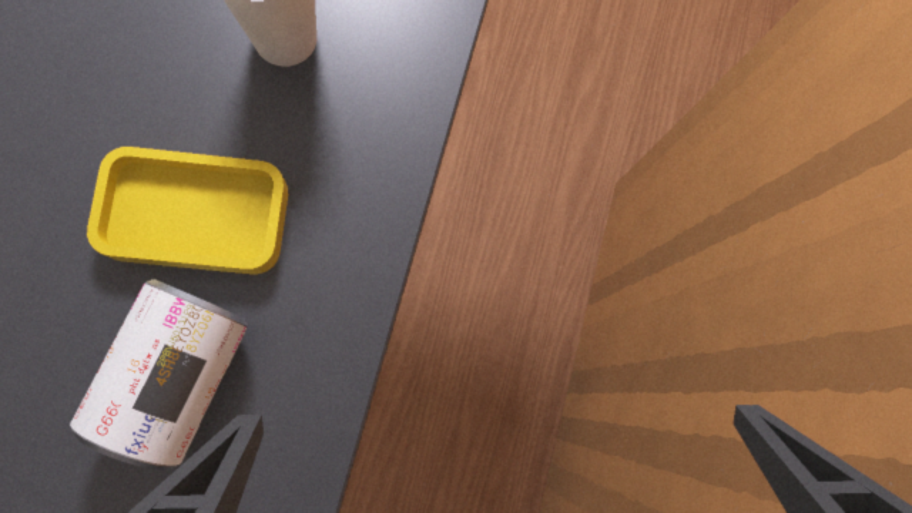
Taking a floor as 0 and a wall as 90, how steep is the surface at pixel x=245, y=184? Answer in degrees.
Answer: 0
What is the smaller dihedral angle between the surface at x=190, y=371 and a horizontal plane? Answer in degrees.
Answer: 41
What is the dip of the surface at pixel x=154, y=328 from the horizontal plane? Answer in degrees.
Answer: 10
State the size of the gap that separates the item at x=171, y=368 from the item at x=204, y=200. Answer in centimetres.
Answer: 1.8
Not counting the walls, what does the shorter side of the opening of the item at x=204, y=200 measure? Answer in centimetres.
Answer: 6.9
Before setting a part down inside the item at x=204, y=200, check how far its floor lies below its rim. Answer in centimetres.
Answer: 1.6
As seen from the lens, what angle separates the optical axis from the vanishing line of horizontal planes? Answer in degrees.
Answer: 78
